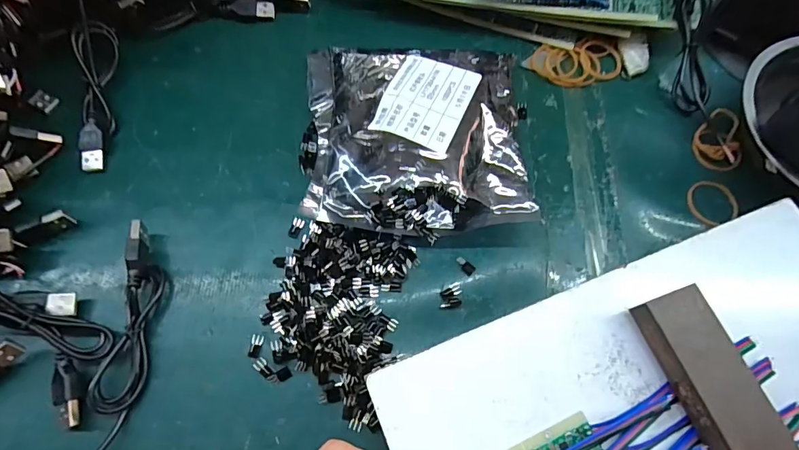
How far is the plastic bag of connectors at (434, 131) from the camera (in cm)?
27.1
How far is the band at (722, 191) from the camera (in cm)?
27.7
